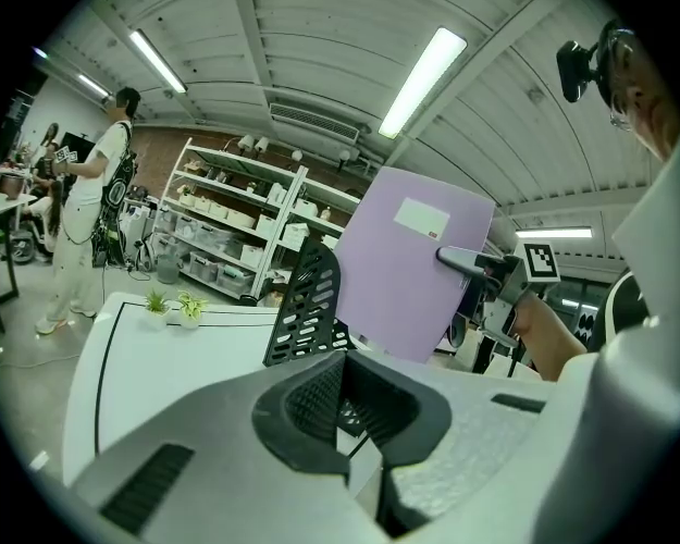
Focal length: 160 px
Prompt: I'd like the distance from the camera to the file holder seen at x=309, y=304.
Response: 0.31 m

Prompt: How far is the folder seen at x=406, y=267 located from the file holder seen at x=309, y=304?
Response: 0.19 m

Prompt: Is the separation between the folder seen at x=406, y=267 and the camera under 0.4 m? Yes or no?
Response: yes

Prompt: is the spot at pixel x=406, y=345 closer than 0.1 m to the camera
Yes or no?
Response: no

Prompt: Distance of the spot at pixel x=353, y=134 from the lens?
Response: 1.82 m

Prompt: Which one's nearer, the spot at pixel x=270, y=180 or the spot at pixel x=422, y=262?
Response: the spot at pixel x=422, y=262

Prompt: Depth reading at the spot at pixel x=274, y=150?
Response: 2.41 m

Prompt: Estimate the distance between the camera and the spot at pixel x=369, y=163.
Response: 2.20 m

